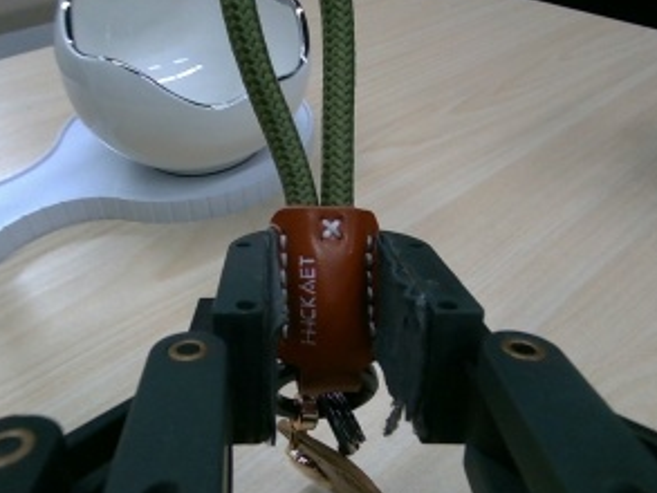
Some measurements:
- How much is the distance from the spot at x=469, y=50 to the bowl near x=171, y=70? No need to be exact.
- about 12 inches
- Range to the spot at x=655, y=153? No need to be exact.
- about 14 inches
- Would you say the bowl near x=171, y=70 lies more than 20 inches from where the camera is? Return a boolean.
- false
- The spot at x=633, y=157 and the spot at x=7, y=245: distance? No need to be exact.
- about 15 inches
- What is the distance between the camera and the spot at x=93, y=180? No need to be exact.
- about 11 inches
